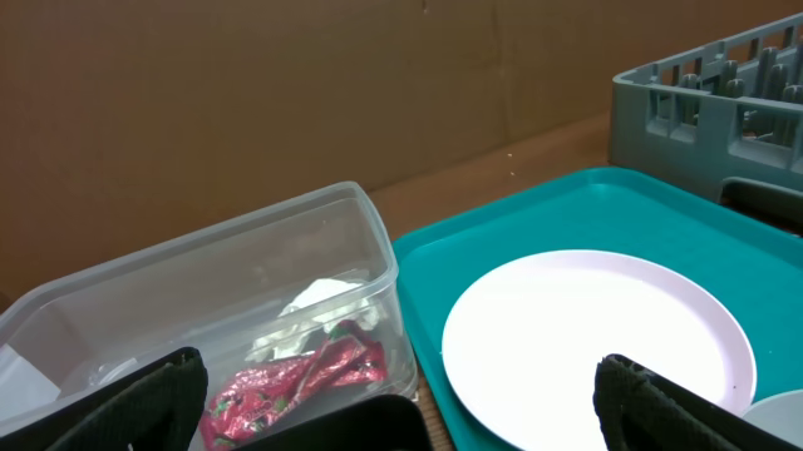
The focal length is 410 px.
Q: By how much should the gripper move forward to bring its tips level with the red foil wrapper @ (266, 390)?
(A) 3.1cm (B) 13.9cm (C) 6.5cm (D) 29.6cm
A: (B)
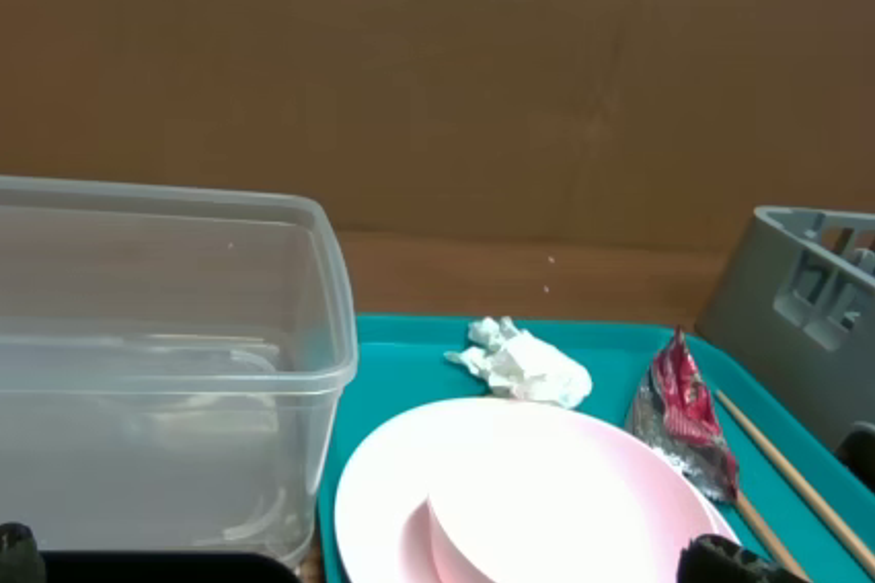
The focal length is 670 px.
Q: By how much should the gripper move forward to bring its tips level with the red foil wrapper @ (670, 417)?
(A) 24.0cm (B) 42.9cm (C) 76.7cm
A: (A)
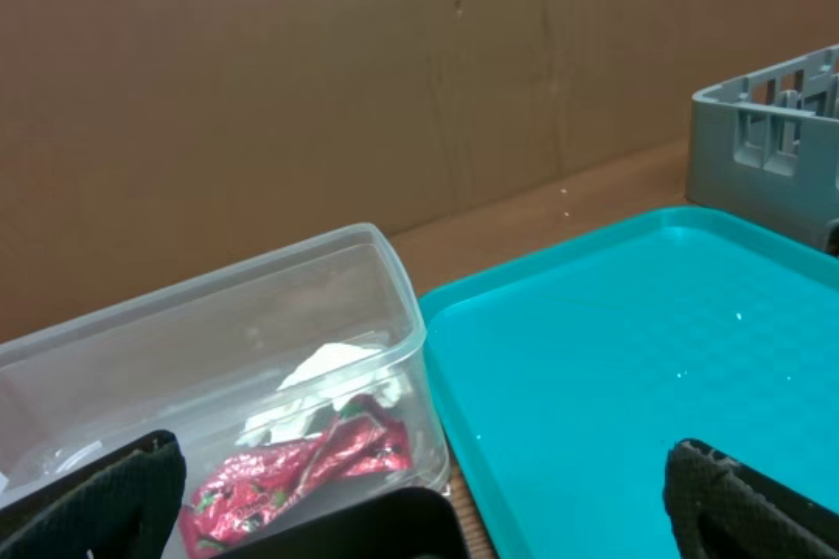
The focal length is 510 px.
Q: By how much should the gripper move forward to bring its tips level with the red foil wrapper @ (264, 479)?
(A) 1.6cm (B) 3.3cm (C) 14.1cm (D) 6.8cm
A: (C)
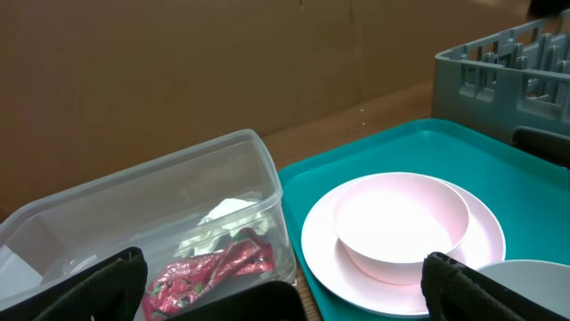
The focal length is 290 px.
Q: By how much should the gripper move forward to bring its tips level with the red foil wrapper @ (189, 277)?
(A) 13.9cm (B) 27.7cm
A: (A)
